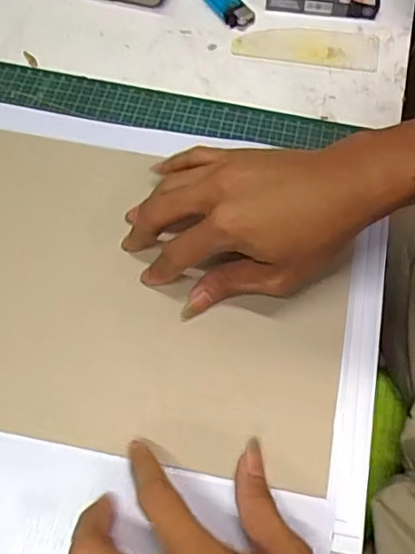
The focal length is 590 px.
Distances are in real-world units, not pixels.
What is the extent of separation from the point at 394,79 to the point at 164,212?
0.252 metres

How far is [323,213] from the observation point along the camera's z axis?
1.050 ft

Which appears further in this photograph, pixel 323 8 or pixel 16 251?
pixel 323 8

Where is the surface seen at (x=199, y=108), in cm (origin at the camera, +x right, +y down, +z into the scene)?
(-0.6, -13.7, 47.2)

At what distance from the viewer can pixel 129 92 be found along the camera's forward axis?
1.585ft

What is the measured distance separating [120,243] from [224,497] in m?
0.177

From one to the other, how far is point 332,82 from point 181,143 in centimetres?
14.5

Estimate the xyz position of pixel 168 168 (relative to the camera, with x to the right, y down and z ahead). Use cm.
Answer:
(-2.6, -7.5, 40.0)

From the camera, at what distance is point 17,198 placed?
1.409ft

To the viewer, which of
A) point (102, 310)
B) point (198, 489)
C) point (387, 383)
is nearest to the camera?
point (198, 489)

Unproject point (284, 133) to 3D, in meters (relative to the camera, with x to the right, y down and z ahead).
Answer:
(0.061, -0.113, 0.457)

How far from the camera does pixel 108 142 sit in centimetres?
44.3

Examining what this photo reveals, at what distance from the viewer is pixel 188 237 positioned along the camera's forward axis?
1.126 feet

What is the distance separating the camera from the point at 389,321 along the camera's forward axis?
546 mm

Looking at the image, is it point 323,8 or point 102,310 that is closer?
point 102,310

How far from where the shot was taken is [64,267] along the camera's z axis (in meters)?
0.408

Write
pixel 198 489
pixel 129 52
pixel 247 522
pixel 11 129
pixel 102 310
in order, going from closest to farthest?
pixel 247 522
pixel 198 489
pixel 102 310
pixel 11 129
pixel 129 52

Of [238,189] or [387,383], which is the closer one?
[238,189]

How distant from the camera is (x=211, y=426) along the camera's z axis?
35.3 cm

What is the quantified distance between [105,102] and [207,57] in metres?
0.098

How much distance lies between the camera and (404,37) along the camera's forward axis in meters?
0.502

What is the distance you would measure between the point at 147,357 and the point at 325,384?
0.113 meters

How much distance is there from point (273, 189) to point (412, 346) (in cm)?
28.3
